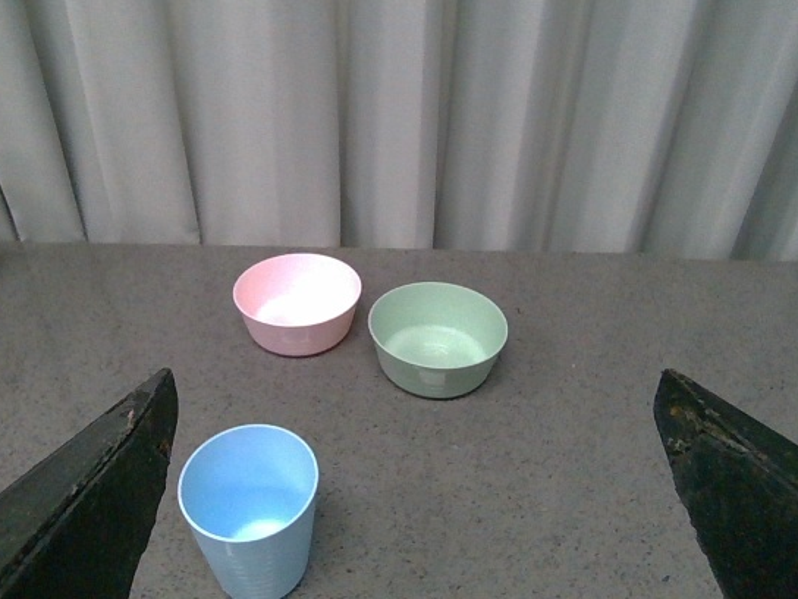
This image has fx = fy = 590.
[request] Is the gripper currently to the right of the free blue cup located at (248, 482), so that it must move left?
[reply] yes
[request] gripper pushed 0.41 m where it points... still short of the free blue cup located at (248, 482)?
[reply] no
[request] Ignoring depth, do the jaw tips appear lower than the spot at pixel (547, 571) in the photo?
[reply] no
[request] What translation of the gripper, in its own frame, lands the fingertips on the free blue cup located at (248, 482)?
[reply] left by 0.077 m, down by 0.242 m and forward by 0.172 m
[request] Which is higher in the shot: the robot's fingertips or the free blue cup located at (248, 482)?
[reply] the robot's fingertips
